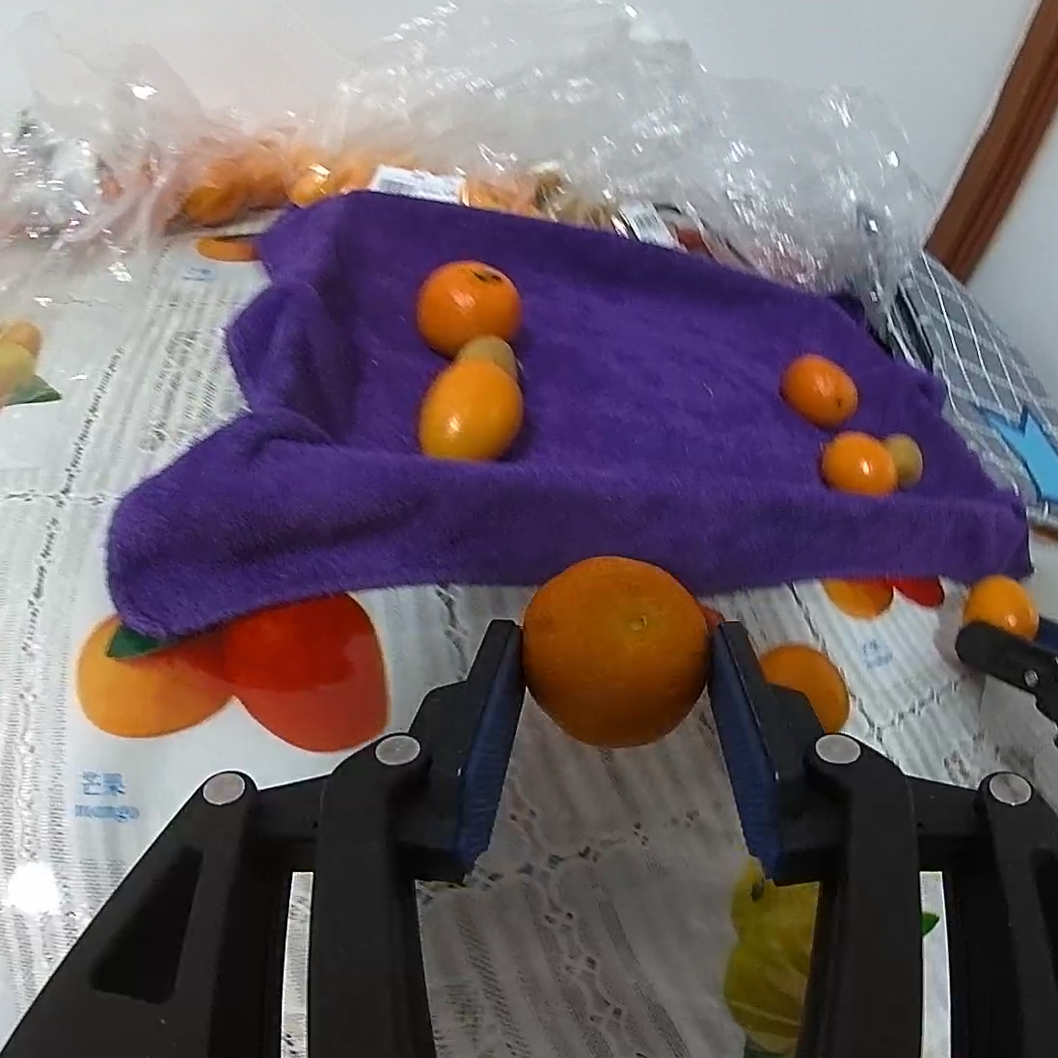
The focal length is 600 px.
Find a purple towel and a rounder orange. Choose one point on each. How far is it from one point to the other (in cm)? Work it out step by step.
Purple towel: at (660, 446), depth ≈ 24.3 cm
Rounder orange: at (616, 654), depth ≈ 10.6 cm
Offset in the image plane ≈ 5.0 cm
Depth offset = 24.3 − 10.6 = 13.7 cm
Total distance = √(offset in the image plane² + depth offset²) = √(5.0² + 13.7²) = 14.6 cm
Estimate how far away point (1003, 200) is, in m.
0.573
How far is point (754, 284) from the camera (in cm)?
36.4
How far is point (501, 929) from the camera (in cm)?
10.0
